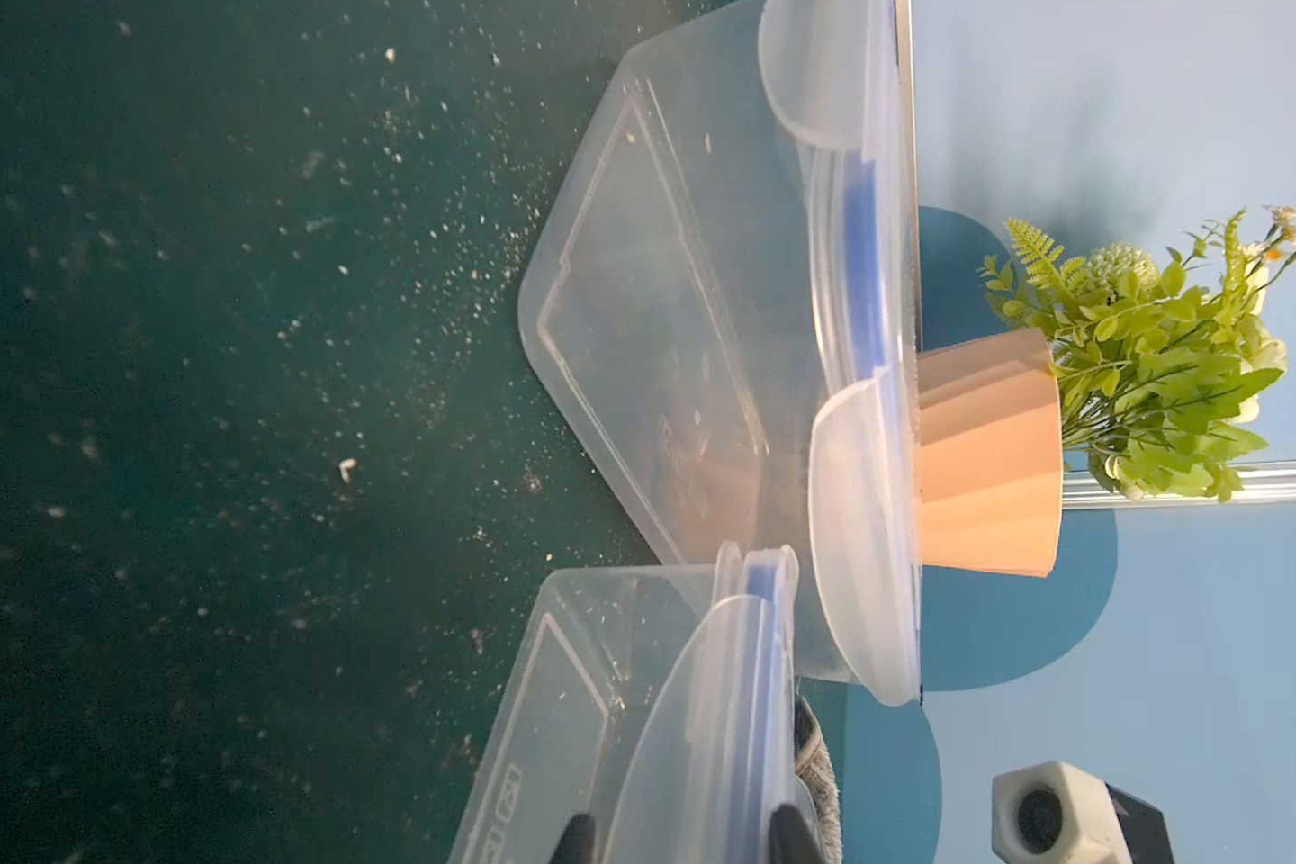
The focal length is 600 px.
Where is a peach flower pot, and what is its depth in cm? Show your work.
Pixel: (989, 466)
Opposite edges: (990, 337), (990, 571)
Apparent size = 571 - 337 = 234 px
True size: about 17.7 cm
Depth = focal length * true size / apparent size = 600 * 17.7 / 234 = 45.4 cm
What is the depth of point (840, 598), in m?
0.18
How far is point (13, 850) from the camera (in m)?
0.06
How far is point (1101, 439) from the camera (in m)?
0.50
